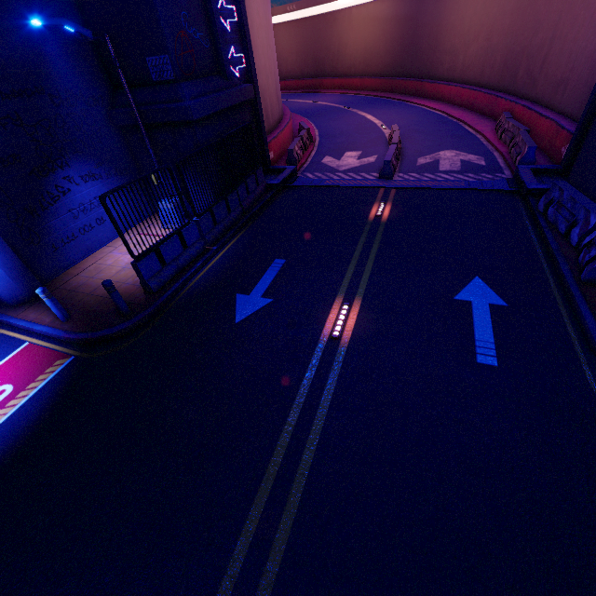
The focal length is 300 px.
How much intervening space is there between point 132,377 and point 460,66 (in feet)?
101

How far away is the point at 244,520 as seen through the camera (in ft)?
14.3

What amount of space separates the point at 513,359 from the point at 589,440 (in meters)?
1.60

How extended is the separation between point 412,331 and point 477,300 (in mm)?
1964

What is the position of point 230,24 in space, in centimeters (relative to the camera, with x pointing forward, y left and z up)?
(1165, 264, 1068)

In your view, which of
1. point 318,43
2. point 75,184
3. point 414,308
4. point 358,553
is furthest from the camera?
point 318,43

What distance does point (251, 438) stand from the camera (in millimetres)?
5254

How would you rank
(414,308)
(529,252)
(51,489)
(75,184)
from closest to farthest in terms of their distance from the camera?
(51,489) < (414,308) < (529,252) < (75,184)

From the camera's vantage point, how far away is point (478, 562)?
3736 mm

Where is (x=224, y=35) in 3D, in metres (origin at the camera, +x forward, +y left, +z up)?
(11.45, 2.81, 10.07)

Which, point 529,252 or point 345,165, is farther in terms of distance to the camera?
point 345,165

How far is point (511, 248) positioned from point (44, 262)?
14.4 metres

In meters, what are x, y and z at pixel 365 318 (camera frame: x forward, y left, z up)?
(7.15, -1.62, -0.50)

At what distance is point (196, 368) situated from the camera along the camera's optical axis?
21.6 feet

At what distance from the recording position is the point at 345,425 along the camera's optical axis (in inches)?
206

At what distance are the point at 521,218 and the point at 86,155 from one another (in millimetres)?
14833

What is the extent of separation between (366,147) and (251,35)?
8153mm

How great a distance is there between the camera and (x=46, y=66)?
8.84 metres

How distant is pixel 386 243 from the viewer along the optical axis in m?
9.59

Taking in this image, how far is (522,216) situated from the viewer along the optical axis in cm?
992

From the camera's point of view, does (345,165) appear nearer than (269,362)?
No

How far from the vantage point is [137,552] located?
4.20 meters

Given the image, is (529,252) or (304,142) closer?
(529,252)
